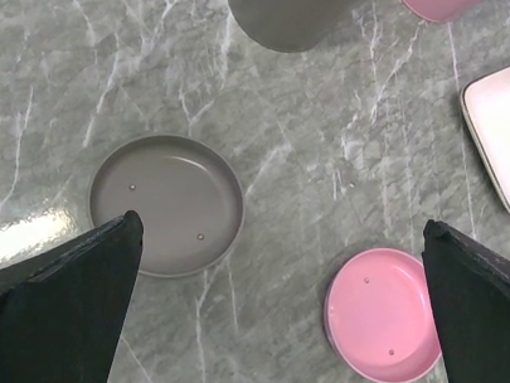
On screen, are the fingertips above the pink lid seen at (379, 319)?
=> Yes.
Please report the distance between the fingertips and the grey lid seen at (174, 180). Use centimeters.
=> About 25.6 cm from the grey lid seen at (174, 180).
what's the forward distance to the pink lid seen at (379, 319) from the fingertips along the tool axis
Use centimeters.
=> 9.5 cm ahead.
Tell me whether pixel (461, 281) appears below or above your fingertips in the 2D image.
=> In the 2D image, pixel (461, 281) is below the fingertips.
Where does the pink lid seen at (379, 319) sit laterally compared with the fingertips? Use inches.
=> Roughly 2.9 in to the right for the pink lid seen at (379, 319).
